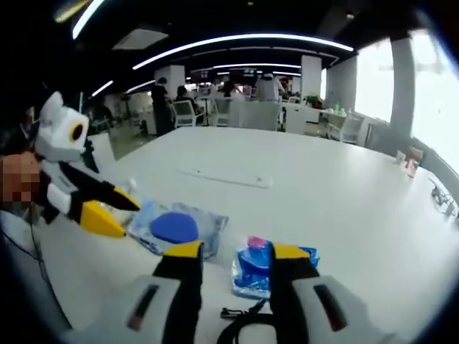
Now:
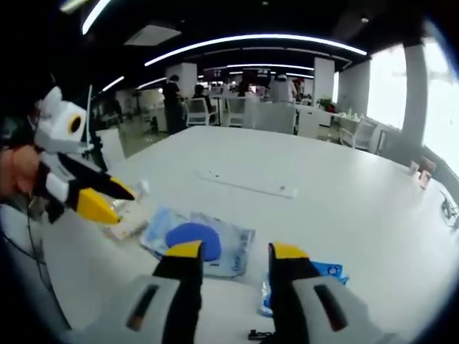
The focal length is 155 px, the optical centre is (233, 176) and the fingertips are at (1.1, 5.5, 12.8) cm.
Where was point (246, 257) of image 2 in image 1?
[219, 239]
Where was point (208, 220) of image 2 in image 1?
[187, 209]
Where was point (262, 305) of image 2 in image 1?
[232, 283]
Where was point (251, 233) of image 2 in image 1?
[224, 219]
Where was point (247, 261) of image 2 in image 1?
[220, 243]
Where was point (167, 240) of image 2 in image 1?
[151, 229]
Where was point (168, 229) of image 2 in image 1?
[151, 219]
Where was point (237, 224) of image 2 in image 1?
[214, 212]
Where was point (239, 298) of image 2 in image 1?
[210, 277]
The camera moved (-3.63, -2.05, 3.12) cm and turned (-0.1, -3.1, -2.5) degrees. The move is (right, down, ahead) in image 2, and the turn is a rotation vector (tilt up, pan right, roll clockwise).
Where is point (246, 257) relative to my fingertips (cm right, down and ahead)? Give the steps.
Match in image 1: (219, 239)
Lens distortion: too large to triangulate
Estimated depth ≈ 21.9 cm
Right of the camera ≈ 2.0 cm
Down from the camera ≈ 12.9 cm
Offset = (right, down, depth) - fingertips = (2.0, 12.9, 21.9) - (1.1, 5.5, 12.8) = (0.9, 7.4, 9.1) cm
Would closing now pinch that exact spot? no
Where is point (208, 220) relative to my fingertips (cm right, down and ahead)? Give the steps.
Match in image 1: (187, 209)
Lens distortion: too large to triangulate
Estimated depth ≈ 30.4 cm
Right of the camera ≈ -5.2 cm
Down from the camera ≈ 9.2 cm
Offset = (right, down, depth) - fingertips = (-5.2, 9.2, 30.4) - (1.1, 5.5, 12.8) = (-6.3, 3.7, 17.6) cm
Would closing now pinch that exact spot? no
